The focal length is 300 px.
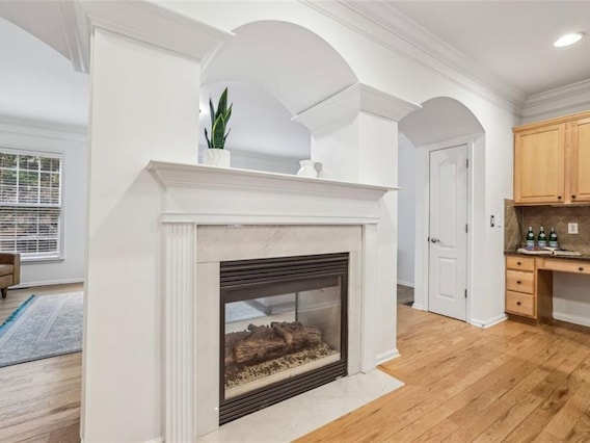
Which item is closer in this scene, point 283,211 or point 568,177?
point 283,211

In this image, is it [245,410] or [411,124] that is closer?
[245,410]

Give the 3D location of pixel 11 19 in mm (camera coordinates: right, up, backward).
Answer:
(-1487, 1061, -1534)

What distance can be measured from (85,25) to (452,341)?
3.56 m

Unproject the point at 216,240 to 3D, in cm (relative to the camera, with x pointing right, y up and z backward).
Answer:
(-42, -10, -159)

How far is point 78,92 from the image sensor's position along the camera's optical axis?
3737 mm

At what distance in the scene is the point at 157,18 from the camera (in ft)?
4.56

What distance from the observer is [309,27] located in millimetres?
1906

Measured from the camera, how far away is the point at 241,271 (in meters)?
1.71

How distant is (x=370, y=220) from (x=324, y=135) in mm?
886

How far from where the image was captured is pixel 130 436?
140cm

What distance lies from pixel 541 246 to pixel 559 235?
237 millimetres

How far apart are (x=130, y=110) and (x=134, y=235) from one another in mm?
591

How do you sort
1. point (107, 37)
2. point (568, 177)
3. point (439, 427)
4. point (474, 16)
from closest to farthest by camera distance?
point (107, 37) → point (439, 427) → point (474, 16) → point (568, 177)

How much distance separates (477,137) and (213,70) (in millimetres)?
2878

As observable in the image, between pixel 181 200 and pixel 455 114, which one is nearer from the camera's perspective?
pixel 181 200

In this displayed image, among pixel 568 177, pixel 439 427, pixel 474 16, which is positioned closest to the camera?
pixel 439 427

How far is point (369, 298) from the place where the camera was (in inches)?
88.2

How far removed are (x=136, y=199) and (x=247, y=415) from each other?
4.45 feet

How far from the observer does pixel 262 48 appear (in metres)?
2.02

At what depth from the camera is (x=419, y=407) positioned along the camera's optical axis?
1822 mm

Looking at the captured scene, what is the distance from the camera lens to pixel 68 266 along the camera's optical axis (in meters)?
5.19

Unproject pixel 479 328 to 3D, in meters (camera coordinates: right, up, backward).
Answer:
(1.98, -1.14, -3.22)
